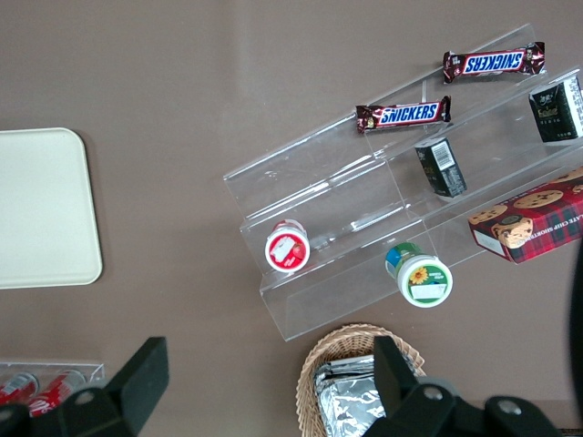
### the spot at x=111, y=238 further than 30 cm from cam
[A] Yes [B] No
A

